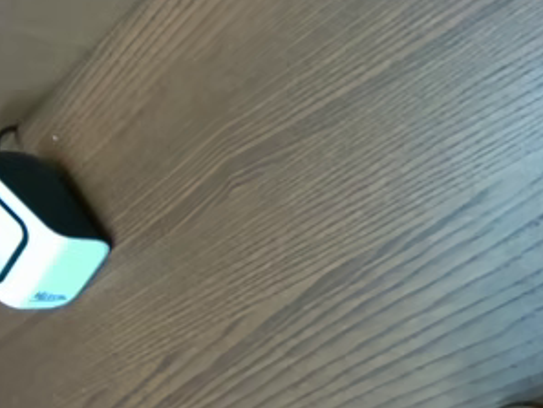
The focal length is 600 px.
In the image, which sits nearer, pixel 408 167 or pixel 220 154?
pixel 408 167

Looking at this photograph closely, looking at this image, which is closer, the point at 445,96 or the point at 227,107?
the point at 445,96

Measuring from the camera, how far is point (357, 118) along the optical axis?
0.36 meters

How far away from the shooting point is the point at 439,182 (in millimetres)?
333

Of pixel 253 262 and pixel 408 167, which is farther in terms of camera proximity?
pixel 253 262

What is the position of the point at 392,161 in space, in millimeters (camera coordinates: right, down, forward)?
(71, -25, 349)

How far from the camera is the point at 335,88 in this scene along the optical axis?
368 millimetres

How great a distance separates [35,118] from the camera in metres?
0.54

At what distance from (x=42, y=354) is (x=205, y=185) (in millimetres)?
250

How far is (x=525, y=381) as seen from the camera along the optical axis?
31.0cm

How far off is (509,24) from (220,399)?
309mm

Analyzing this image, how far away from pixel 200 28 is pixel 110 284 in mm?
218

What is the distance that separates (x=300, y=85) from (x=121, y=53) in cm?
17.1

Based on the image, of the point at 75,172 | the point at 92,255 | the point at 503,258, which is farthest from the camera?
the point at 75,172

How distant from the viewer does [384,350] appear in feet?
1.17

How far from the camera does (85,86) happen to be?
50.0 cm

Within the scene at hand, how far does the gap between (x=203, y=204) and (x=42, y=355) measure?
0.24 m

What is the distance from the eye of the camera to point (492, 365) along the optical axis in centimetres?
32.0

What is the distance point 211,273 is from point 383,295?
13.3cm

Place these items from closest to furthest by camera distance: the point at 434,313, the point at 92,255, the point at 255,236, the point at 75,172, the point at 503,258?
the point at 503,258 < the point at 434,313 < the point at 255,236 < the point at 92,255 < the point at 75,172

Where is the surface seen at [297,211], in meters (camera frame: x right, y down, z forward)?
(0.017, 0.005, 0.387)

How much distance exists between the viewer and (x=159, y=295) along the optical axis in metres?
0.46

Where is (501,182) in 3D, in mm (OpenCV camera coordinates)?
(123, -12, 315)
